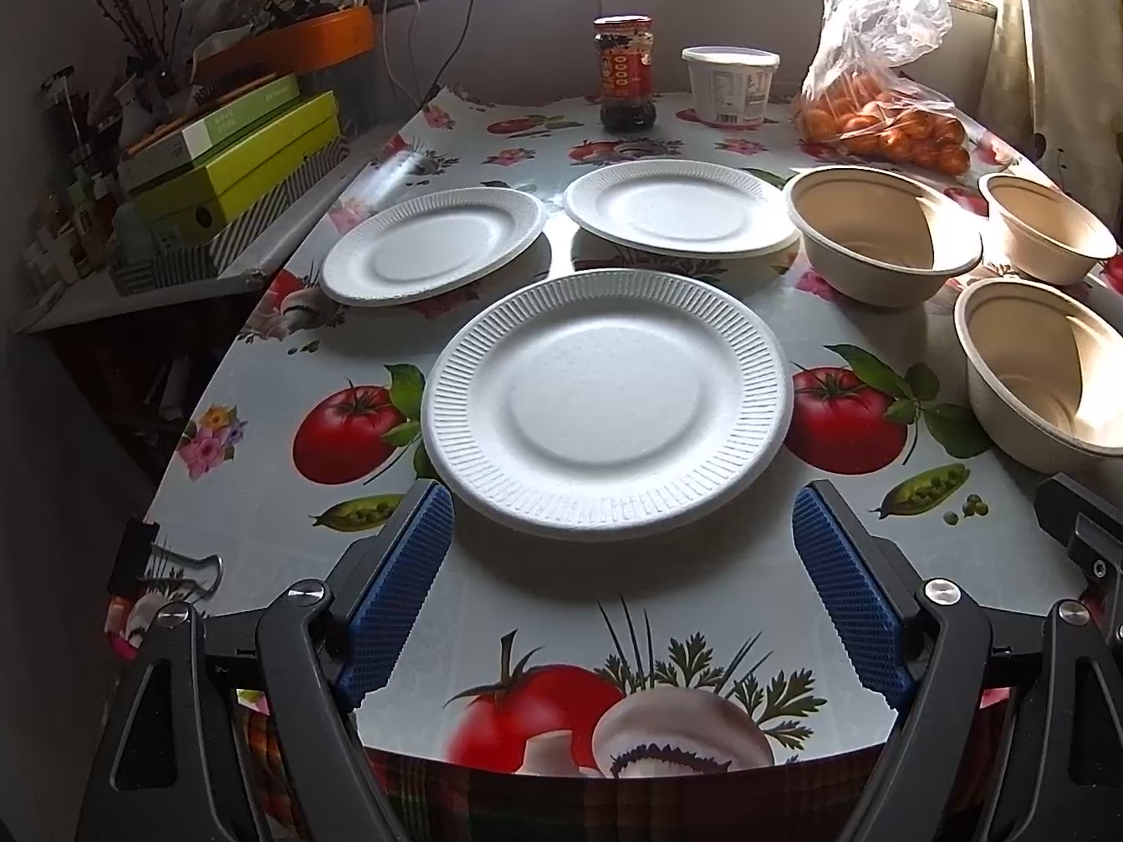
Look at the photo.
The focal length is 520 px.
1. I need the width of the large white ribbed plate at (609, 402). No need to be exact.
0.17 metres
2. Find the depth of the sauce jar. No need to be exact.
0.49 metres
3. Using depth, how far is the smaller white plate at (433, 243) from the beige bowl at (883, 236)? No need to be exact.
0.33 metres
